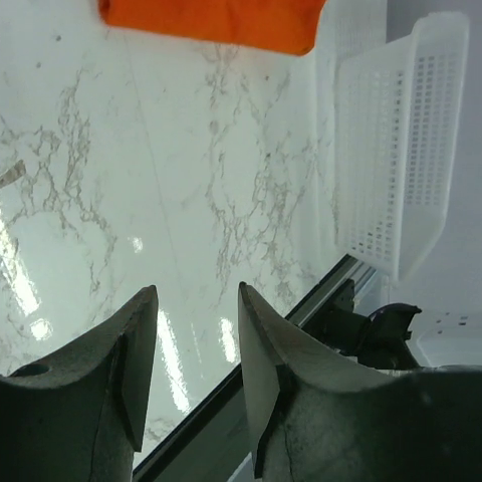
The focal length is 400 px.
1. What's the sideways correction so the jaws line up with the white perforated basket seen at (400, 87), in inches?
9.1 inches to the right.
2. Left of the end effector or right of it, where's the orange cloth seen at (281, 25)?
Right.
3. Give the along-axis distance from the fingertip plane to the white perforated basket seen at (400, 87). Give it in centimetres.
33.8 centimetres.
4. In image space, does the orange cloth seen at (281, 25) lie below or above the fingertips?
Above.
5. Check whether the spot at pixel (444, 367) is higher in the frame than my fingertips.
No.
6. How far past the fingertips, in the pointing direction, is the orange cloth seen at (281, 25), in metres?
0.335 metres.
